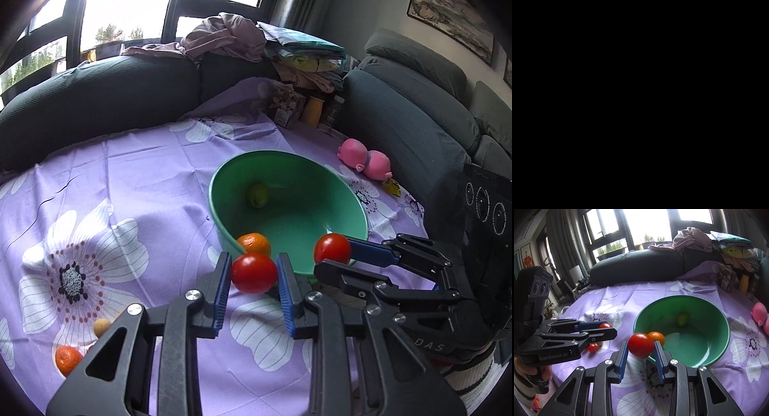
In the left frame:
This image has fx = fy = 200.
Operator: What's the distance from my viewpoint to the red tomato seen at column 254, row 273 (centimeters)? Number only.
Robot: 10.5
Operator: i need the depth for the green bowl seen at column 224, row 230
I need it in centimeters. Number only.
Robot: 17.5
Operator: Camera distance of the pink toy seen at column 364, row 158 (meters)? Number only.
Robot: 0.493
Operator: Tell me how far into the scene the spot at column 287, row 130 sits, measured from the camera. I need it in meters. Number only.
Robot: 0.561
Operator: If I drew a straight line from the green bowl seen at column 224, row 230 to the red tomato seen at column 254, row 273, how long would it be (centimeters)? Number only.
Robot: 7.7
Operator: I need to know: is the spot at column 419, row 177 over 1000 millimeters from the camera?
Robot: no
